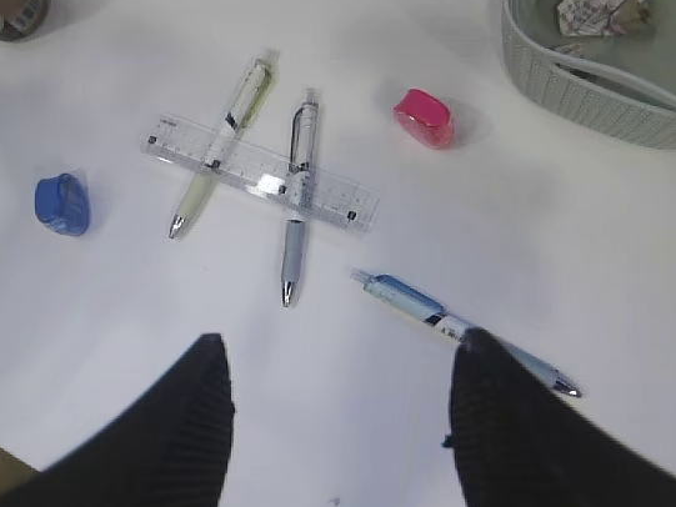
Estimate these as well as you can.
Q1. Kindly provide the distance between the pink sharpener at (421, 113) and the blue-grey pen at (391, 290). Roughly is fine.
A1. 11 centimetres

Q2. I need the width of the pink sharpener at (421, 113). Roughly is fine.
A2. 4 centimetres

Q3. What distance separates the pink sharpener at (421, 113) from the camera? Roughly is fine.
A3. 37 centimetres

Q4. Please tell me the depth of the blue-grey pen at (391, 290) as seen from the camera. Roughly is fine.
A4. 38 centimetres

